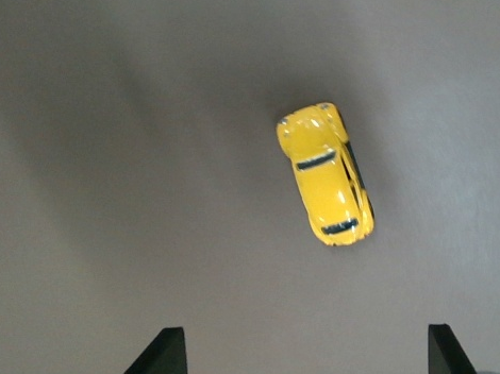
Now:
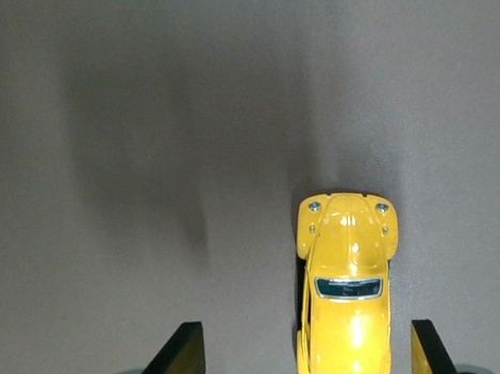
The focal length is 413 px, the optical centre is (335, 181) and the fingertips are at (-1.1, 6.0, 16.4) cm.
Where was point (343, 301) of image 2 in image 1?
[315, 169]
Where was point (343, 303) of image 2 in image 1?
[315, 171]
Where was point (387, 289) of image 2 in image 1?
[344, 156]
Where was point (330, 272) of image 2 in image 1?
[303, 157]
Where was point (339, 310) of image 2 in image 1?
[315, 176]
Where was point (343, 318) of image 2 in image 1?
[318, 179]
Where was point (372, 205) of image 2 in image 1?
[319, 108]
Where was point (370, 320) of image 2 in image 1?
[335, 175]
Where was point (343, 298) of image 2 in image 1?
[314, 167]
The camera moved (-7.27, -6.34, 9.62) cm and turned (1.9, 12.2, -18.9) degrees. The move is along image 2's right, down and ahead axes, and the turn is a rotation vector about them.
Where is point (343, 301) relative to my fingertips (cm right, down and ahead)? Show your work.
In image 1: (315, 169)
Lens distortion: small
With the camera's turn undone = (315, 169) rotated by (-1.9, -12.2, 18.9) degrees = (229, 162)
Parallax in y = 162 - 301 = -139 px
Pixels from centre = 162 - 181 = -19 px
Depth = (focal length · move down - pixels from centre · move ahead) / parallax = (413 · (-6.34) - (-19) · 9.62) / (-139) = (-2618.42 - (-182.78)) / (-139) = -2435.64 / (-139) = 17.5 cm
Right of the camera = (x - centre x) · depth / focal length = (343 - 335) · 17.5 / 413 = 0.3 cm
Down from the camera = (y - centre y) · depth / focal length = (301 - 181) · 17.5 / 413 = 5.1 cm
From the fingertips = (right, down, depth) - fingertips = (0.3, 5.1, 17.5) - (-1.1, 6.0, 16.4) = (1.4, -0.9, 1.1) cm
Is that point where the fingertips would close? maybe
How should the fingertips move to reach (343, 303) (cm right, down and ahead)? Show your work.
In image 1: (315, 171)
Lens distortion: small
With the camera's turn undone = (315, 171) rotated by (-1.9, -12.2, 18.9) degrees = (228, 164)
Parallax in y = 164 - 303 = -139 px
Pixels from centre = 164 - 181 = -17 px
Depth = (focal length · move down - pixels from centre · move ahead) / parallax = (413 · (-6.34) - (-17) · 9.62) / (-139) = (-2618.42 - (-163.54)) / (-139) = -2454.88 / (-139) = 17.7 cm
Right of the camera = (x - centre x) · depth / focal length = (343 - 335) · 17.7 / 413 = 0.3 cm
Down from the camera = (y - centre y) · depth / focal length = (303 - 181) · 17.7 / 413 = 5.2 cm
From the fingertips = (right, down, depth) - fingertips = (0.3, 5.2, 17.7) - (-1.1, 6.0, 16.4) = (1.4, -0.8, 1.3) cm
Is that point where the fingertips would close? maybe
